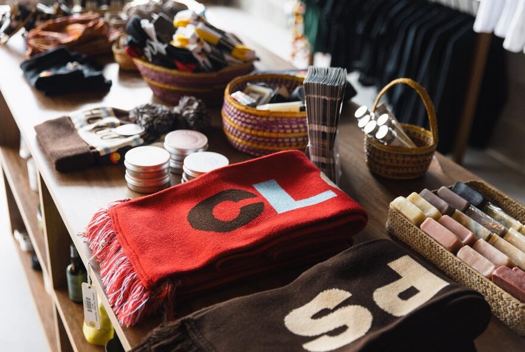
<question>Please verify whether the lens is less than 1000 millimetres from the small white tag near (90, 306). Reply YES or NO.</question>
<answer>NO.</answer>
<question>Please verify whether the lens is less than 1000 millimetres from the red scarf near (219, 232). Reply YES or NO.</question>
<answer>NO.</answer>
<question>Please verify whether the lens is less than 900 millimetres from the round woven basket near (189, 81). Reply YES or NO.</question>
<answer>NO.</answer>
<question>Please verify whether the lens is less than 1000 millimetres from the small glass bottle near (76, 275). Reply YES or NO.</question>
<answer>NO.</answer>
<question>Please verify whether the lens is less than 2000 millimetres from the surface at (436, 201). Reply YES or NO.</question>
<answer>YES.</answer>
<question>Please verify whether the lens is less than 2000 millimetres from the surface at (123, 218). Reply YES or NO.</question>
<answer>YES.</answer>
